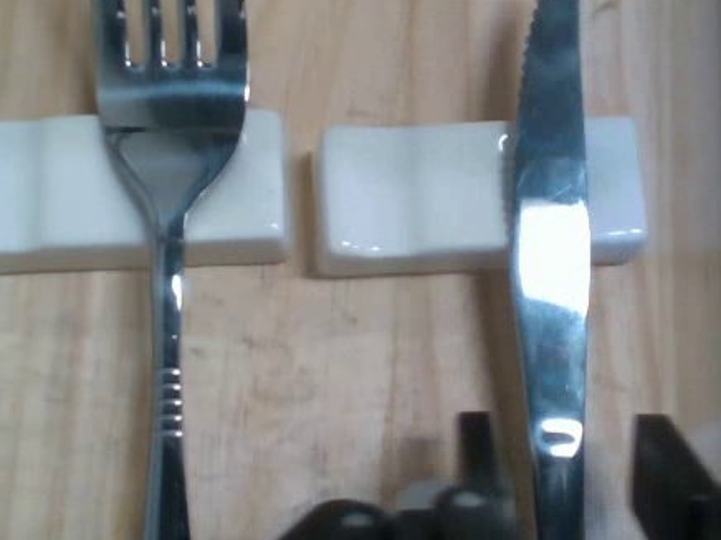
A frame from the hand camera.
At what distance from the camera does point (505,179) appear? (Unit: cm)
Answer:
23.0 centimetres
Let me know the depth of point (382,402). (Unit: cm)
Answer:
23.1 centimetres
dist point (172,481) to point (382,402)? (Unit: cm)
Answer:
5.1 centimetres
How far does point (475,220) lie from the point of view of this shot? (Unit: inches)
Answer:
9.0 inches
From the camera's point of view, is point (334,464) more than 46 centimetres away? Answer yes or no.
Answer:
No
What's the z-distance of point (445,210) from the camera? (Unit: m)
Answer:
0.228 metres
